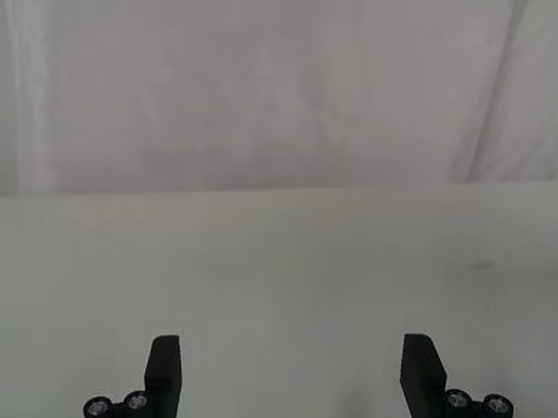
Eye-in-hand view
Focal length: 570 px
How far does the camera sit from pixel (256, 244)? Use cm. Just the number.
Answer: 48.9
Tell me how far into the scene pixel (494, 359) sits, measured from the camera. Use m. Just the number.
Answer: 0.376
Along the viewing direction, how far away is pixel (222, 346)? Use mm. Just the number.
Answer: 380
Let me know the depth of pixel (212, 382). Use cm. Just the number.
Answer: 35.3
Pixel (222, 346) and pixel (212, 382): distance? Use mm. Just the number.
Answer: 31
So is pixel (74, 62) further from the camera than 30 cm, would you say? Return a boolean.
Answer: True
